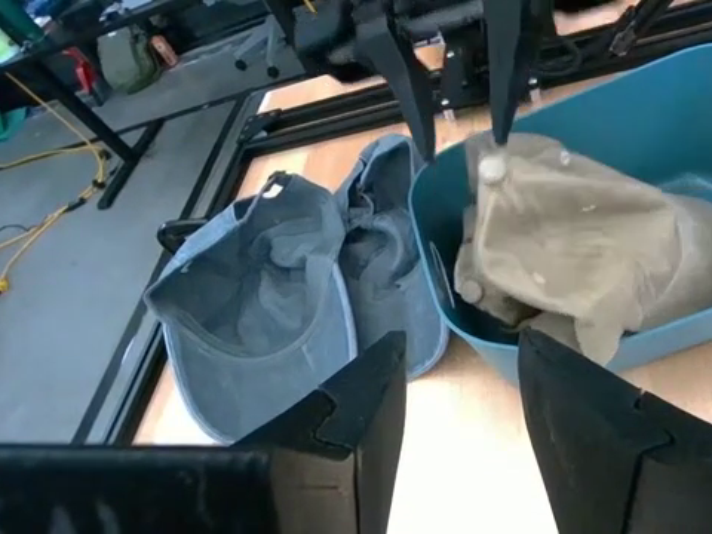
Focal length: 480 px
Could you check if the blue bin at (677, 123) is to the left or right of the grey hat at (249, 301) in this image?
right
moving the gripper 70 cm forward: do the fingertips end up past the blue bin at (677, 123)?
yep
Could the fingertips reach the grey cloth at (380, 264) by traveling at most 62 cm in a straight line?
yep
Should the grey hat go down or up in the frame in order to reach the blue bin at (677, 123)?
up
Moving the gripper 60 cm ahead, are its fingertips carried past the grey hat?
yep
